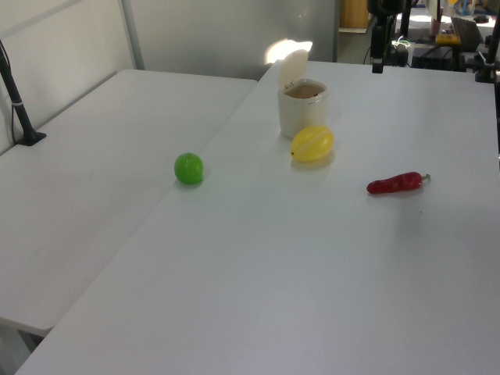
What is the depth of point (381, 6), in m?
0.92
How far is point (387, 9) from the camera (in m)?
0.92
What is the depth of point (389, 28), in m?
0.96
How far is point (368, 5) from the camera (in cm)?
94.8
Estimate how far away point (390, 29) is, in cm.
95.8
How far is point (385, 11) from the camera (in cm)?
92.6
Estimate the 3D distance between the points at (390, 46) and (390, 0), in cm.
14.9
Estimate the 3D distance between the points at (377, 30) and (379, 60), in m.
0.07
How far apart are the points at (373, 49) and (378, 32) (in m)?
0.04
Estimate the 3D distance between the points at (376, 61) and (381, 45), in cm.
4.6
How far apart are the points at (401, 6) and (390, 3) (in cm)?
2.6
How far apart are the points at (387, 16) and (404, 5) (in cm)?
4.1
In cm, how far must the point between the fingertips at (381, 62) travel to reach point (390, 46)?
4.9
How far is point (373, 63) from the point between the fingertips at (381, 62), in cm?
5.4
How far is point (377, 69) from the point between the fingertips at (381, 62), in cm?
5.5
